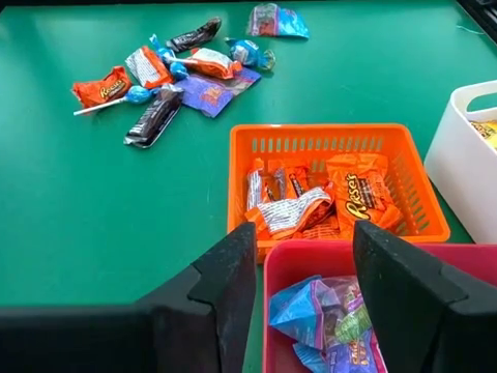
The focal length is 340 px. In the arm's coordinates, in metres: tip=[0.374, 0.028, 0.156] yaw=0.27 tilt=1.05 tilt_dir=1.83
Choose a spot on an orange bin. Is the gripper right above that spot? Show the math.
Orange bin: at (266, 141)
Going straight down, the gripper lands at: (281, 358)
Error right in the picture ~ -0.012 m
Error up in the picture ~ 0.160 m
Picture right, in the arm's axes = (cos(yaw), sin(yaw)) = (cos(0.27), sin(0.27)) = (0.964, 0.267)
Picture up, in the arm's axes = (-sin(yaw), cos(yaw)) = (-0.267, 0.964)
Move = error right * picture right + error up * picture up = -0.012 * (0.964, 0.267) + 0.160 * (-0.267, 0.964) = (-0.054, 0.151) m
Goal = tip + move = (0.374, 0.028) + (-0.054, 0.151) = (0.320, 0.179) m
Length of the move = sqrt((-0.054)**2 + 0.151**2) = 0.160 m
Lined up (within 0.02 m)? 0.160 >= 0.02, so no
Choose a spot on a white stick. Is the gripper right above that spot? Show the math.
White stick: at (117, 102)
Going straight down, the gripper lands at: (281, 358)
Error right in the picture ~ -0.175 m
Error up in the picture ~ 0.249 m
Picture right, in the arm's axes = (cos(yaw), sin(yaw)) = (cos(0.27), sin(0.27)) = (0.964, 0.267)
Picture up, in the arm's axes = (-sin(yaw), cos(yaw)) = (-0.267, 0.964)
Move = error right * picture right + error up * picture up = -0.175 * (0.964, 0.267) + 0.249 * (-0.267, 0.964) = (-0.235, 0.193) m
Goal = tip + move = (0.374, 0.028) + (-0.235, 0.193) = (0.139, 0.221) m
Length of the move = sqrt((-0.235)**2 + 0.193**2) = 0.304 m
Lined up (within 0.02 m)? 0.304 >= 0.02, so no
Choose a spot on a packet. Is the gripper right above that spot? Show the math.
Packet: at (96, 92)
Going straight down, the gripper lands at: (281, 358)
Error right in the picture ~ -0.195 m
Error up in the picture ~ 0.251 m
Picture right, in the arm's axes = (cos(yaw), sin(yaw)) = (cos(0.27), sin(0.27)) = (0.964, 0.267)
Picture up, in the arm's axes = (-sin(yaw), cos(yaw)) = (-0.267, 0.964)
Move = error right * picture right + error up * picture up = -0.195 * (0.964, 0.267) + 0.251 * (-0.267, 0.964) = (-0.255, 0.190) m
Goal = tip + move = (0.374, 0.028) + (-0.255, 0.190) = (0.119, 0.218) m
Length of the move = sqrt((-0.255)**2 + 0.190**2) = 0.318 m
Lined up (within 0.02 m)? 0.318 >= 0.02, so no
